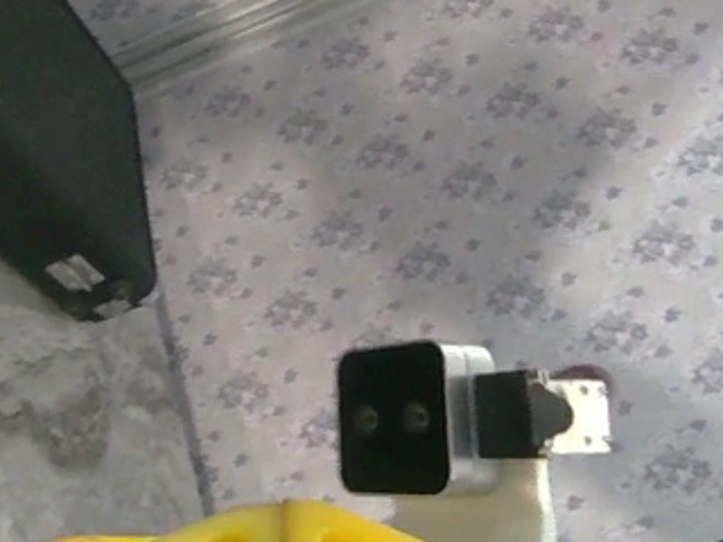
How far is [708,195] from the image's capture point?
78.5 centimetres

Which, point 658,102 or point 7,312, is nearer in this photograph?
point 7,312

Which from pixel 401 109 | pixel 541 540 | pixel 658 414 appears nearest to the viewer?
pixel 541 540

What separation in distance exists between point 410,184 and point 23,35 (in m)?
0.421

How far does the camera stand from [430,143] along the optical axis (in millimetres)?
847

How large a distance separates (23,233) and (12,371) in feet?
0.258

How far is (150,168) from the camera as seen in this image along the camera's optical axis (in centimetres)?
89.8

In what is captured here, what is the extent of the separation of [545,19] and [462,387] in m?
0.705

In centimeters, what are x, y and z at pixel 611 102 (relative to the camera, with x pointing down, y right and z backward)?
(-15.3, 22.4, -82.3)

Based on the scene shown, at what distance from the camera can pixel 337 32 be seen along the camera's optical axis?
0.896 metres

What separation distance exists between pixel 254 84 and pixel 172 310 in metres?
0.246

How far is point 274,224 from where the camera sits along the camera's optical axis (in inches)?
33.67

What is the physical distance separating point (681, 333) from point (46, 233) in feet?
1.704

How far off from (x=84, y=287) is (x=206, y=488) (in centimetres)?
28.9

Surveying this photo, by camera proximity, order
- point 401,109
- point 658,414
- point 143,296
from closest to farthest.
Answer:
point 143,296, point 658,414, point 401,109

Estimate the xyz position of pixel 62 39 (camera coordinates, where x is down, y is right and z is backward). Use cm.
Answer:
(-15.3, -19.8, -56.2)

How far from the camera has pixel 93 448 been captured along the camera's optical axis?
1.827 ft

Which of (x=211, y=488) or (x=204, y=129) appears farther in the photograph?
(x=204, y=129)

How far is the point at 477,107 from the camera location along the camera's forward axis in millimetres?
847

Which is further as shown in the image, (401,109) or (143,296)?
(401,109)

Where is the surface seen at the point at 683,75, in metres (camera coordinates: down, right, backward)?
(-0.176, 0.286, -0.818)

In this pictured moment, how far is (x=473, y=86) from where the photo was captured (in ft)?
2.800

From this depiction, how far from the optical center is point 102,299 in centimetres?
56.0
